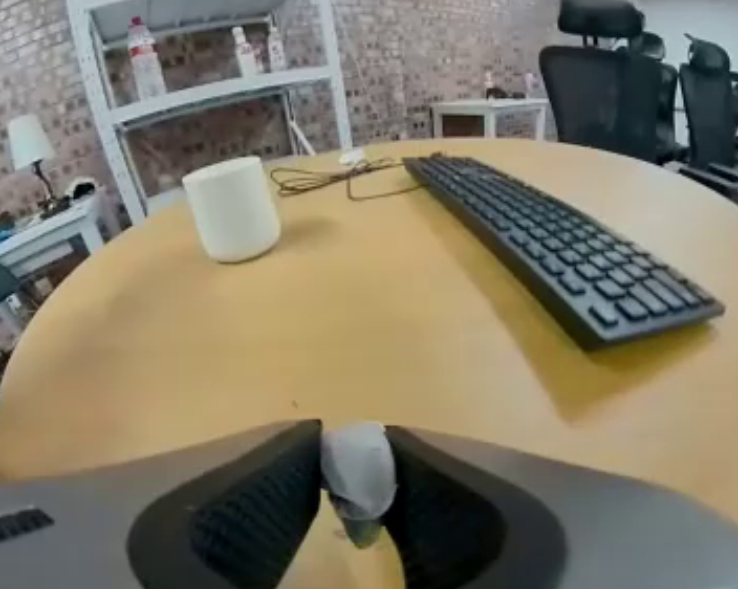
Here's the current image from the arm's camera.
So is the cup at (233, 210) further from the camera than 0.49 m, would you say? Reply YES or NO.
NO

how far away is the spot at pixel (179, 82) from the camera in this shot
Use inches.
49

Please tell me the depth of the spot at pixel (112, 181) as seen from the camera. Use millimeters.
1283

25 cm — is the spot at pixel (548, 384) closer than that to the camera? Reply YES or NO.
YES

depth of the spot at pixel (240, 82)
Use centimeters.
95

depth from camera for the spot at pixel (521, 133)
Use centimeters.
270

